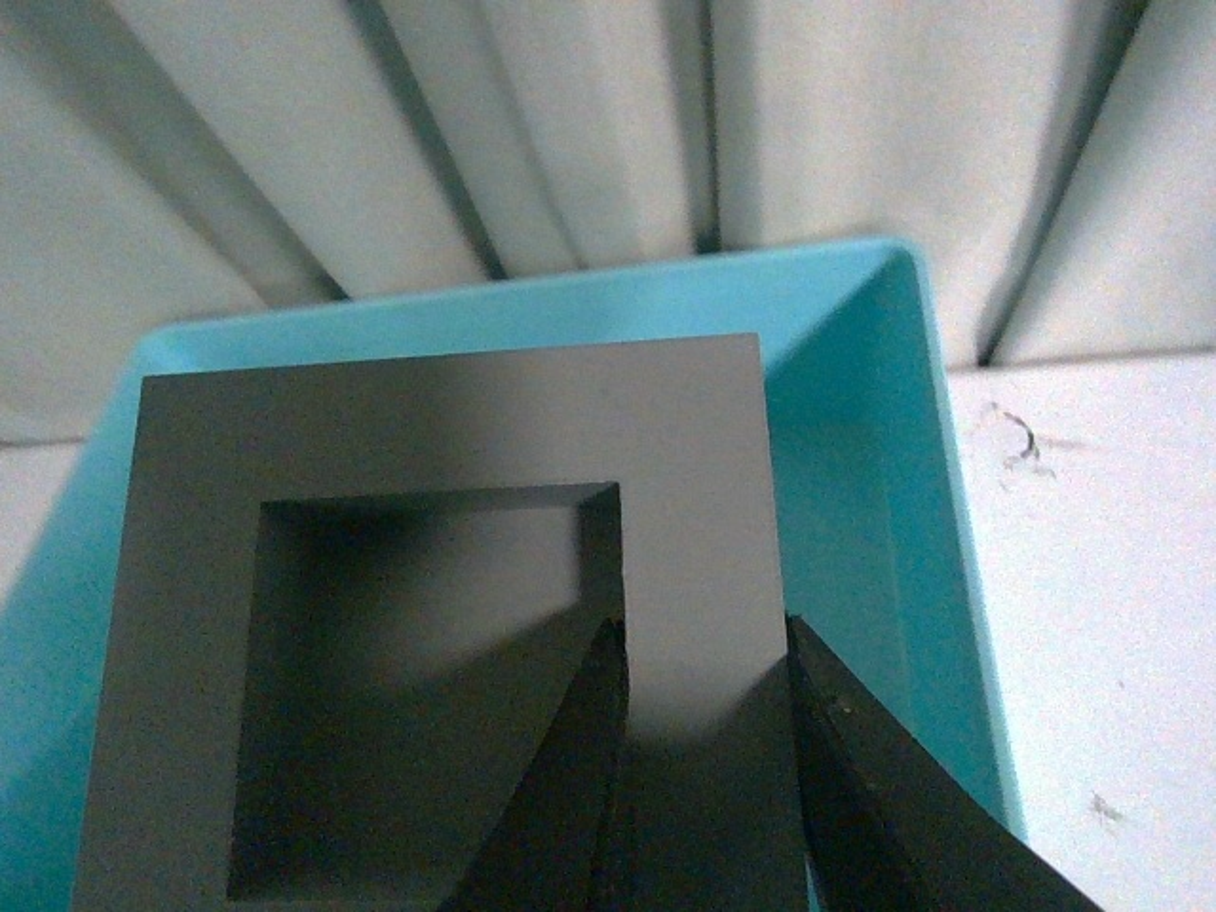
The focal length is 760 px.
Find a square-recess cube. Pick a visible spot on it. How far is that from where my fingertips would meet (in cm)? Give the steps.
Where the fingertips would meet: at (668, 635), depth ≈ 10.0 cm
Square-recess cube: at (382, 551), depth ≈ 11.0 cm
Ahead = object depth - fingertip depth = 11.0 - 10.0 = 1.0 cm
Right of the fingertips ≈ -4.1 cm
Down from the fingertips ≈ -1.0 cm
Straight-line distance = √(ahead² + right² + down²) = √(1.0² + (-4.1)² + (-1.0)²) = 4.3 cm
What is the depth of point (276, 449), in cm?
10.0
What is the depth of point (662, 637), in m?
0.089
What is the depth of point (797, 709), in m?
0.085
